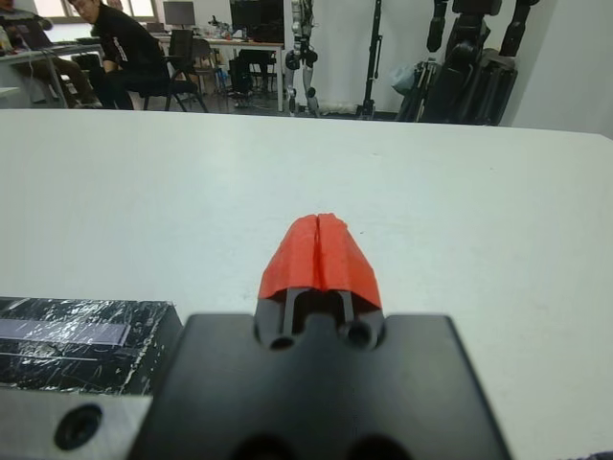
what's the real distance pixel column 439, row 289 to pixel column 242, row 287 0.145 m
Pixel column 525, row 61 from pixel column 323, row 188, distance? 2.516 m
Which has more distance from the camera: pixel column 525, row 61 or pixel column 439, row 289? Pixel column 525, row 61
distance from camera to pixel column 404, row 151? 0.476 m
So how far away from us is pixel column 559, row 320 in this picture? 0.191 m
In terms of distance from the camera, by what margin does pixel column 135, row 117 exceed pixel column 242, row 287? 0.390 m
